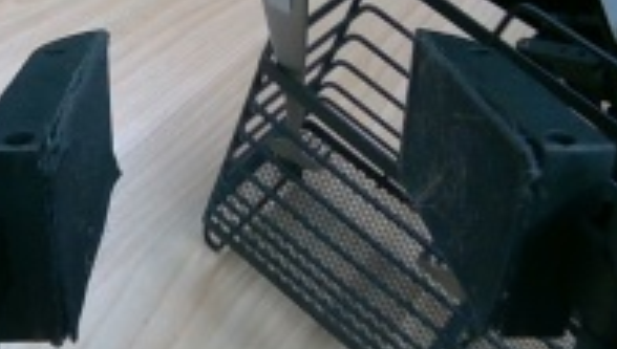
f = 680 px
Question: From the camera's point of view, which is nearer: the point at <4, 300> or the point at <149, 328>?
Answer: The point at <4, 300>

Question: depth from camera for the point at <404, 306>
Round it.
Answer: 31cm

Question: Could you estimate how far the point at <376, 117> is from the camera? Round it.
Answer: 39cm

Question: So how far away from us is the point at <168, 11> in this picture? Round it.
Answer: 39cm

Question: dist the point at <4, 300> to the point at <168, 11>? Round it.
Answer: 34cm

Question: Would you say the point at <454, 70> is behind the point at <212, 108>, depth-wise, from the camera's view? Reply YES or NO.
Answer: NO

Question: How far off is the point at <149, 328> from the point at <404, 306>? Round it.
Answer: 11cm

